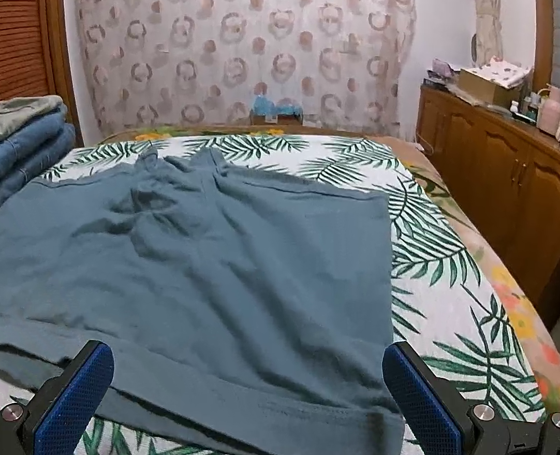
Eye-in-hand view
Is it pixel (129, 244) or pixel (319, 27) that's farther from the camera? pixel (319, 27)
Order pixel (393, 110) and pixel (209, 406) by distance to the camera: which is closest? pixel (209, 406)
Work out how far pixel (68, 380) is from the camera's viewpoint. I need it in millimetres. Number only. 71
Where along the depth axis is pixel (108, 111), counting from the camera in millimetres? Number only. 1942
